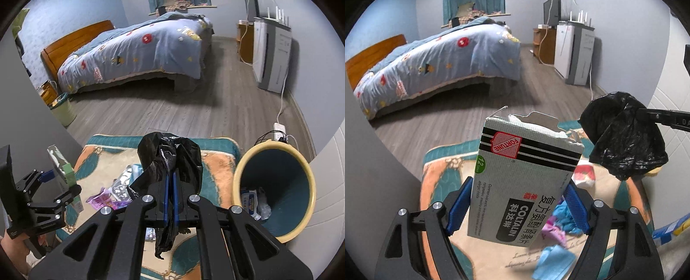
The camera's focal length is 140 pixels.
The torn medicine box @ <523, 179> is at a depth of 90 mm.
Ranking point <474, 253> and point <425, 116> by depth, the farther comes out as point <425, 116>.
Point <510, 84> has a depth from the camera of 914 mm.
The direct distance between point <510, 84> and the torn medicine box @ <523, 179> works out to 928 mm.
The vector from point <474, 253> to point <573, 51> has a length of 1317 mm.
The camera sees point <579, 206> at a depth of 72 mm.
Judging by eye, point <584, 219> is 63 mm from the camera.
The image puts point <573, 51> at a depth of 892 mm.
